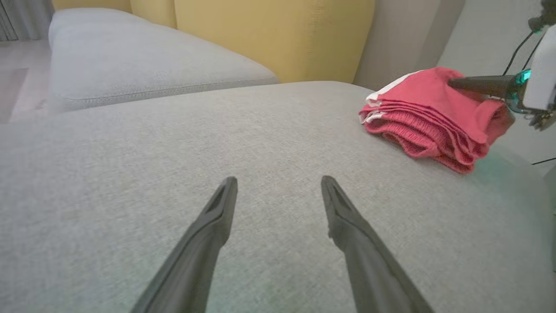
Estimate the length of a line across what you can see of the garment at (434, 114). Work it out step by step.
Physical size ≈ 13.7 cm
Edges: (386, 86), (490, 146)
Apparent size = √((490 − 386)² + (146 − 86)²) = 120 px
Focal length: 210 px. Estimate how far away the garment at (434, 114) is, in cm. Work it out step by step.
Distance = focal length × physical size / apparent size = 210 × 13.7 / 120 = 24.0 cm
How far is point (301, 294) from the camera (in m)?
0.114
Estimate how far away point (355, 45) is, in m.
0.709
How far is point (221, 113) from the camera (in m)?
0.266
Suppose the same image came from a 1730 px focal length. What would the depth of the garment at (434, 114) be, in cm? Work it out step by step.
Distance = focal length × physical size / apparent size = 1730 × 13.7 / 120 = 197.5 cm
